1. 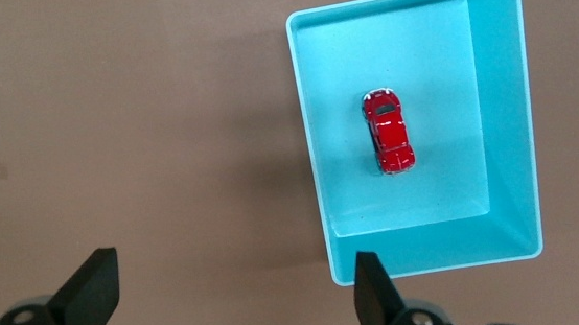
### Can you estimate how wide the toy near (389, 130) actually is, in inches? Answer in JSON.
{"estimate_in": 1.7}

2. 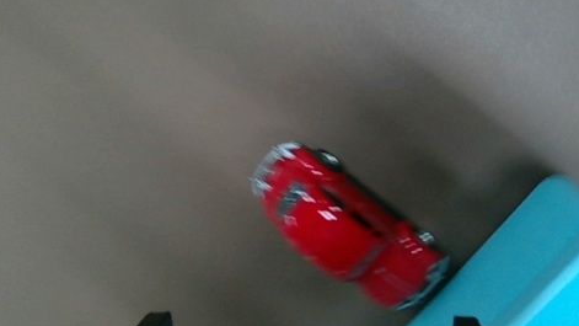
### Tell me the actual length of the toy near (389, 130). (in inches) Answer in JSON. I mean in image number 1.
{"estimate_in": 4.3}

